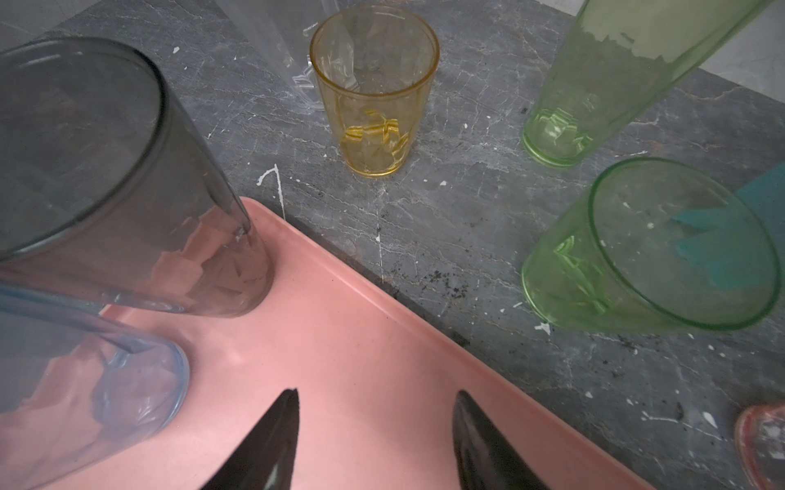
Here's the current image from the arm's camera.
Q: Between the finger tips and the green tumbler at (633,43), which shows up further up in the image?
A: The green tumbler at (633,43).
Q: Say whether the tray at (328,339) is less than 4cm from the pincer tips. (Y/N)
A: N.
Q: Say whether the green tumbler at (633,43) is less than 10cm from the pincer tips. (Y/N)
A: N.
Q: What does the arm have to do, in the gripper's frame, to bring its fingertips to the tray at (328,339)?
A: Left: 3.1cm / down: 5.7cm / forward: 8.5cm.
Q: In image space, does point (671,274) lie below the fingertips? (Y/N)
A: N.
